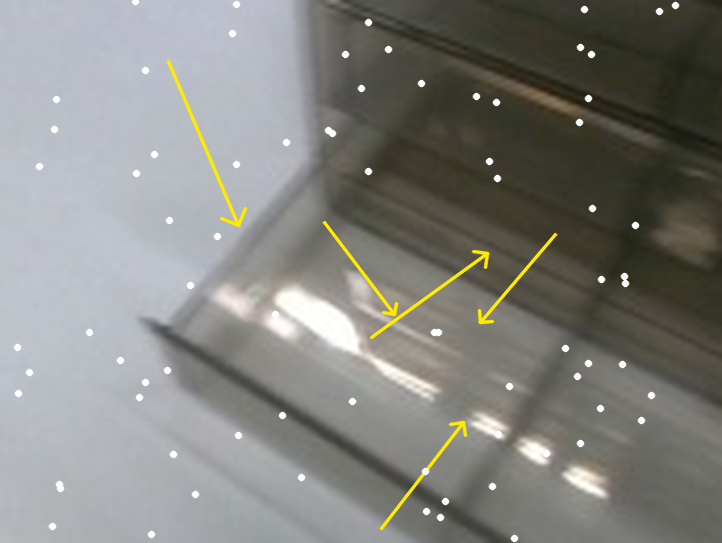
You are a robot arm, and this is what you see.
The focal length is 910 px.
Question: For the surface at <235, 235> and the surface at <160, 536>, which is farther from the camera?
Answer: the surface at <235, 235>

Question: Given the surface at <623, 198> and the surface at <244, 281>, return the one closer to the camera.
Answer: the surface at <623, 198>

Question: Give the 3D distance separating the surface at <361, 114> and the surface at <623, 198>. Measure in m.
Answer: 0.065 metres

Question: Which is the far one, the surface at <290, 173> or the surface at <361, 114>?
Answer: the surface at <290, 173>

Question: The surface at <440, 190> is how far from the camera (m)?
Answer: 0.252 metres

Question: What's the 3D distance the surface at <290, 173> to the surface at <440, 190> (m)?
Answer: 0.045 metres

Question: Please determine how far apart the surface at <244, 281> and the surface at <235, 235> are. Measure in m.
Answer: 0.017 metres

